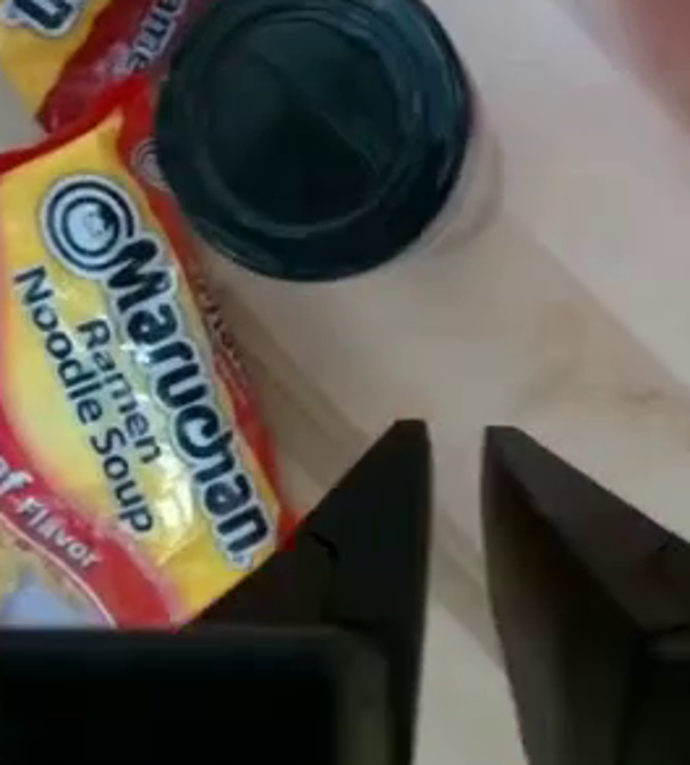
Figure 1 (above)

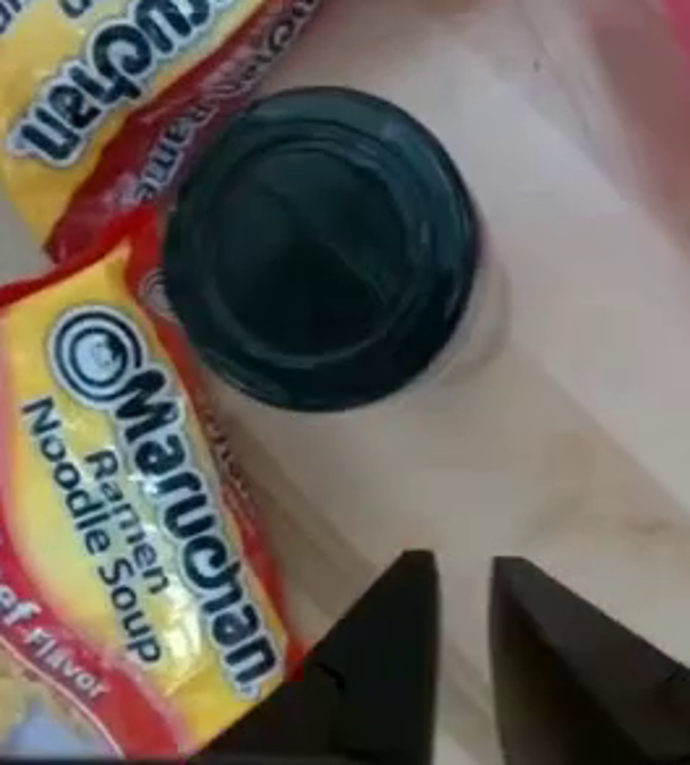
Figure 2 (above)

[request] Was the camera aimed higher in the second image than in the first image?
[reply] Yes
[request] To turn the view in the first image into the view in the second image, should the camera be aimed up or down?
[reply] Up
